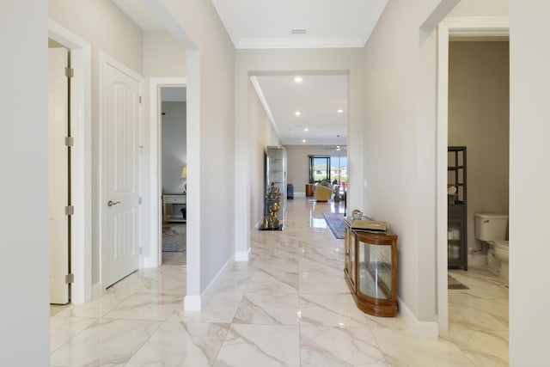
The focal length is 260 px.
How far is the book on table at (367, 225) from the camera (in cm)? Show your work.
Opposite edges: (348, 222), (387, 226)
Real size ~ 36.5 cm
Apparent size = sqrt((387 - 348)**2 + (226 - 222)**2) = 39 px
Distance = focal length * real size / apparent size = 260 * 36.5 / 39 = 243.3 cm
